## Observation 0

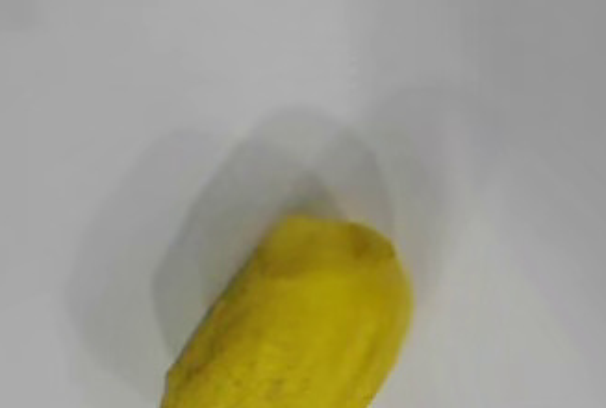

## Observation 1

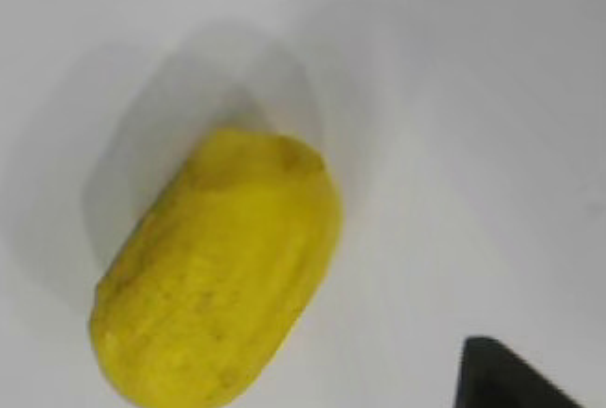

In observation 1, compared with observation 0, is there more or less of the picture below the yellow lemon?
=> more
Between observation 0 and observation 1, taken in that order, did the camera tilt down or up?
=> down
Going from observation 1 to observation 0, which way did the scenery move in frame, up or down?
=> down
